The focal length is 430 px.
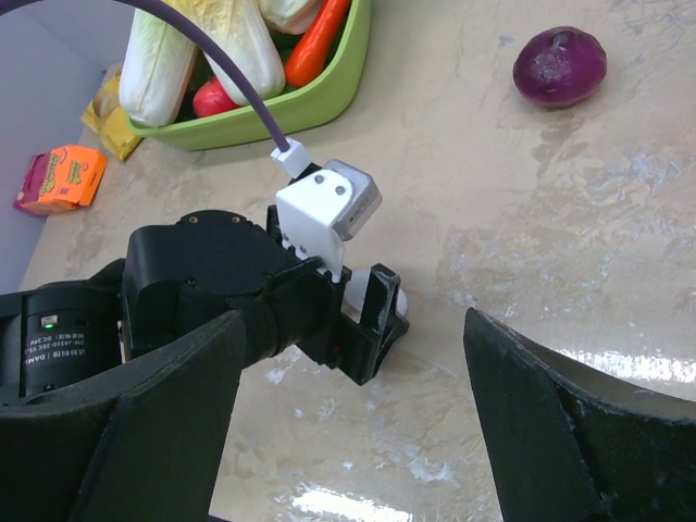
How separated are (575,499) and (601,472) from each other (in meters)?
0.013

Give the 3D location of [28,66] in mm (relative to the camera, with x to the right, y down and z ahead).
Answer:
(-592, -362, 763)

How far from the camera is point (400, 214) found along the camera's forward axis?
1.457ft

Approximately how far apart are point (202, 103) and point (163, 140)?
0.094m

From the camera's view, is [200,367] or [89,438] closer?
[89,438]

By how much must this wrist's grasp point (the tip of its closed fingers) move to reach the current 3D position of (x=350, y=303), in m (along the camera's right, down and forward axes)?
(-0.004, 0.013, 0.212)

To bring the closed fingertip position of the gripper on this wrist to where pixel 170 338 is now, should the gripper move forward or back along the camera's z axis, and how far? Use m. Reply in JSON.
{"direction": "forward", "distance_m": 0.073}

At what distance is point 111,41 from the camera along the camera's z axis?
0.795 m

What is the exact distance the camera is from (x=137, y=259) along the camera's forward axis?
196mm

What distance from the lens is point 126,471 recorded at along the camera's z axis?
2.89 inches

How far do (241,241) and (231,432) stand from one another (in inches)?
11.55

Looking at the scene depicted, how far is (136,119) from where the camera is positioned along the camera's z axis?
20.61 inches

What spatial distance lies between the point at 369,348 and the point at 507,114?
284mm

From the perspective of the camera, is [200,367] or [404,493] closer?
[200,367]

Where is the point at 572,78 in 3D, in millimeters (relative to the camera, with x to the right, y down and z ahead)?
(188, -165, 369)

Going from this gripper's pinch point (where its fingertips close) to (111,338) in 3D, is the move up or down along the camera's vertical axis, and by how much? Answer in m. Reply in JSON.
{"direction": "down", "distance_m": 0.022}

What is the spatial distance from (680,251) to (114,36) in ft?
3.058

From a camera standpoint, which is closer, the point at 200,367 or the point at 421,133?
the point at 200,367

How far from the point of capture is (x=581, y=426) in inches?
2.76

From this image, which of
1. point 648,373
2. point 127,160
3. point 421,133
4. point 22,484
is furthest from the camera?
point 127,160

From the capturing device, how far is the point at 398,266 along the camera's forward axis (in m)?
0.425

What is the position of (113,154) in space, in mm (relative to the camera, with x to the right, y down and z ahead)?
(-416, -193, 726)

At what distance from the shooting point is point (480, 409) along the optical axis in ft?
0.420

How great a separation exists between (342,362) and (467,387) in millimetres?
110

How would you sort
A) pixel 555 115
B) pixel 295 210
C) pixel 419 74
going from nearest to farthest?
1. pixel 295 210
2. pixel 555 115
3. pixel 419 74

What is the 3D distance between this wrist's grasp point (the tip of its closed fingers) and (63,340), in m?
0.164

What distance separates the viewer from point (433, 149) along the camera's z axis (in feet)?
1.493
